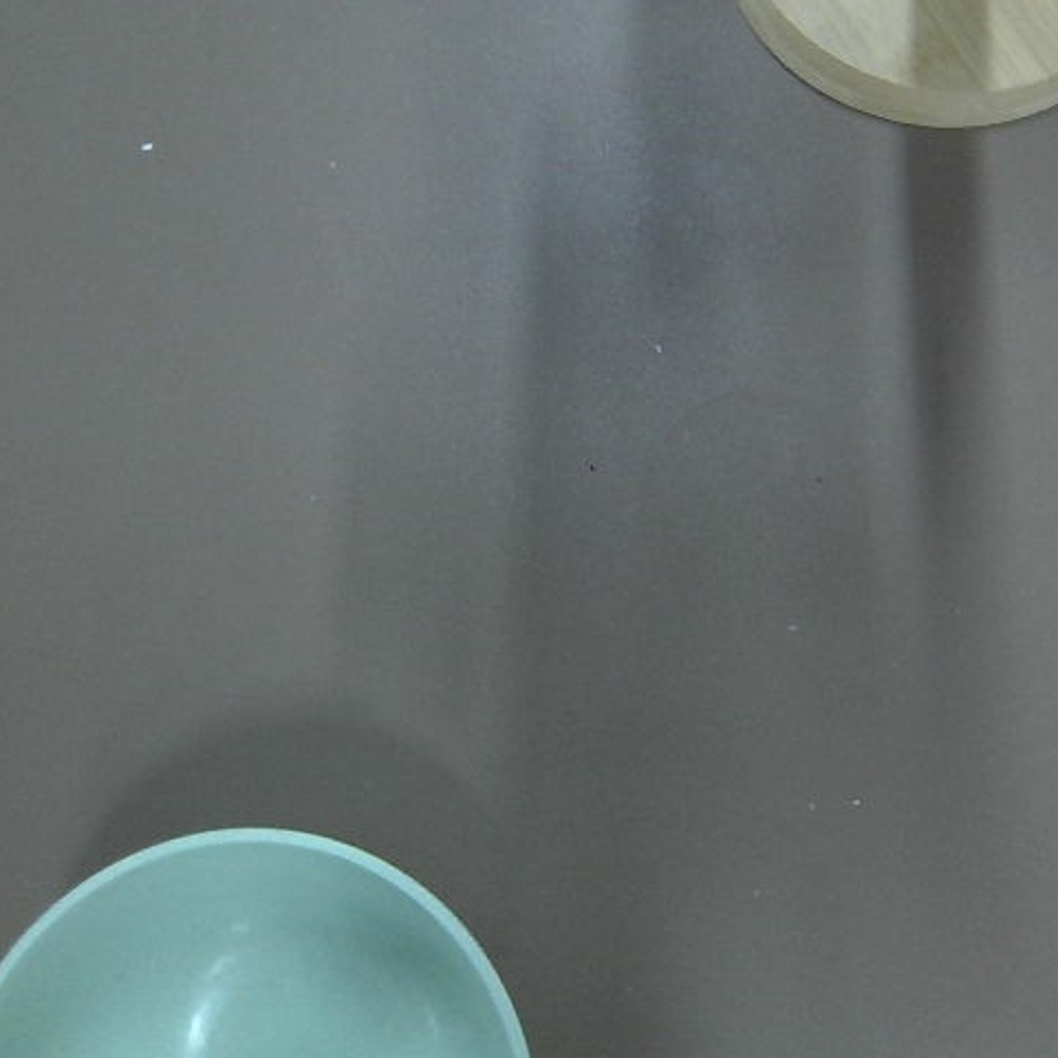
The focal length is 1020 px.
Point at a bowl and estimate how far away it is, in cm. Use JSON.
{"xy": [225, 942], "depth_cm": 27.8}
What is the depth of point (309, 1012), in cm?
28.1
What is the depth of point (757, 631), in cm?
30.5
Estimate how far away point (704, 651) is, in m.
0.30
